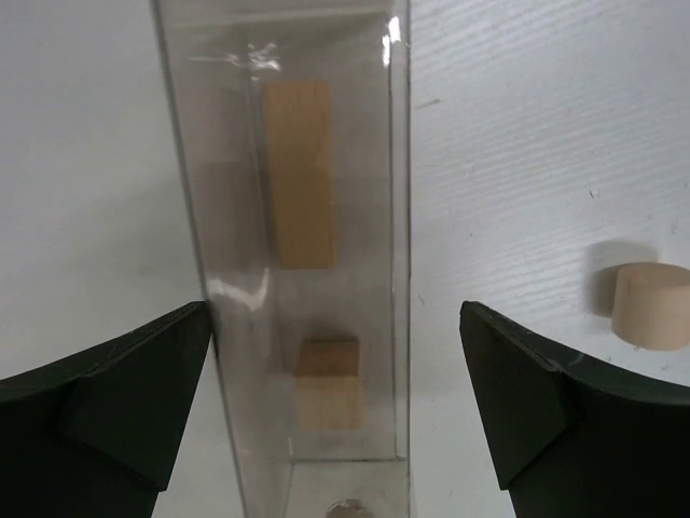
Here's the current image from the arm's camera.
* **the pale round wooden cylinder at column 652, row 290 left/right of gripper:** right
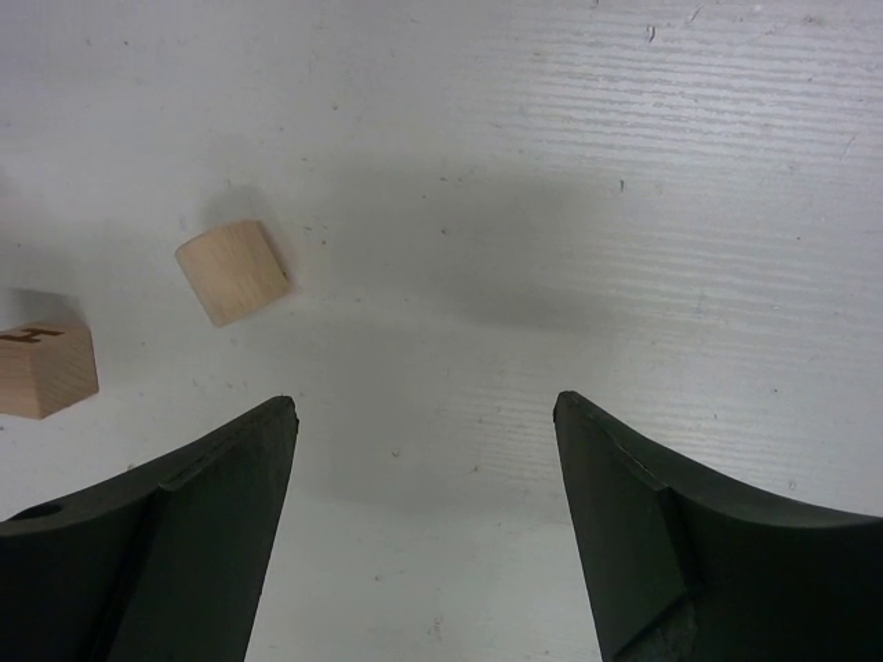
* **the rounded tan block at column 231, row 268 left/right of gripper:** left
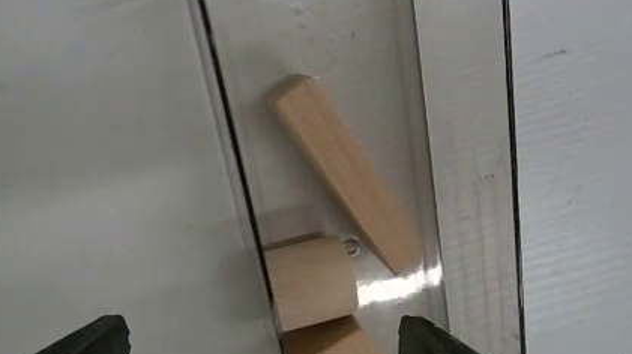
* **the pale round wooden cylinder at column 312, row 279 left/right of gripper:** right
